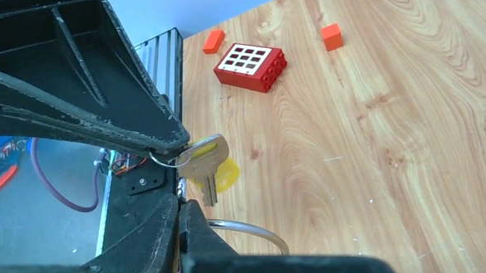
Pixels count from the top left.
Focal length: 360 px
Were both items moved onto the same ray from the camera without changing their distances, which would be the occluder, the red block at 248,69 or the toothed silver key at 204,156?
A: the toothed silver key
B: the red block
A
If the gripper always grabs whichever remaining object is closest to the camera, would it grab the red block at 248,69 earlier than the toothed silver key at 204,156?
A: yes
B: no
B
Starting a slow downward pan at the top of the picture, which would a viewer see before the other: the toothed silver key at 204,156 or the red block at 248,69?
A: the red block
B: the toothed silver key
A
